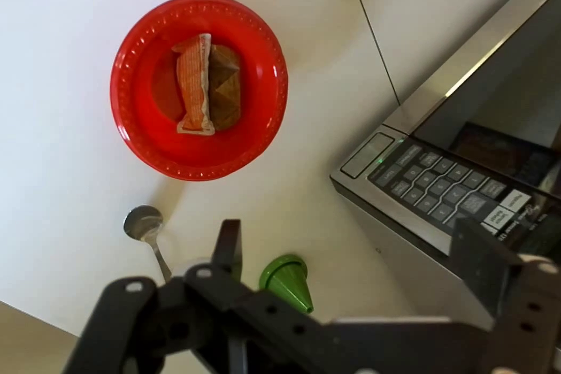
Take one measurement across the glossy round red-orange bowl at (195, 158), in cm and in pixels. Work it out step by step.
Physical size ≈ 14.5 cm
Edge pixels: (110, 87), (287, 87)
Apparent size = 287 - 110 = 177 px
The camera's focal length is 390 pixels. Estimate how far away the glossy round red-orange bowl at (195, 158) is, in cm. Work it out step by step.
Depth = focal length * physical size / apparent size = 390 * 14.5 / 177 = 31.9 cm
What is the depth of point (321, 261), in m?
0.548
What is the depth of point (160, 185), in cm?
38.3
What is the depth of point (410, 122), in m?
0.437
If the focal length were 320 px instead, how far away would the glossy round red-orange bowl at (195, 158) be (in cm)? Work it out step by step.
Depth = focal length * physical size / apparent size = 320 * 14.5 / 177 = 26.2 cm
